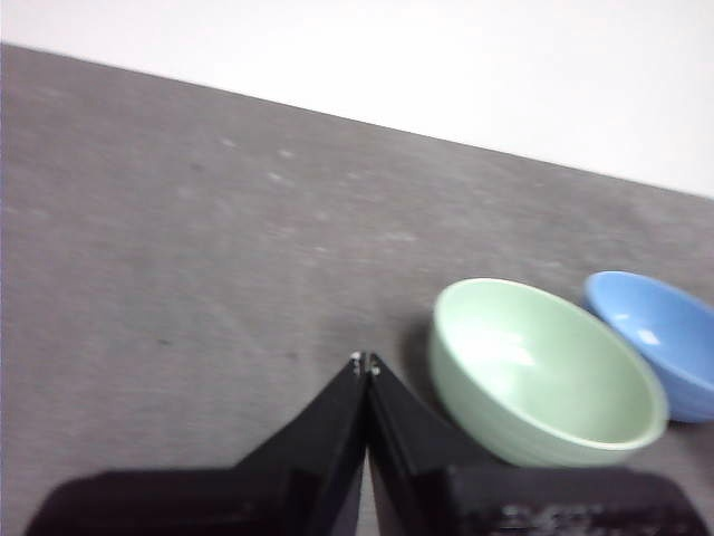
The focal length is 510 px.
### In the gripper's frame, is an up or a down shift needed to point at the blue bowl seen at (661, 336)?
down

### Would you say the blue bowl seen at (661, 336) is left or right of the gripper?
right

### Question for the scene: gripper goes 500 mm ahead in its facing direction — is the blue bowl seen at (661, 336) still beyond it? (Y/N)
N

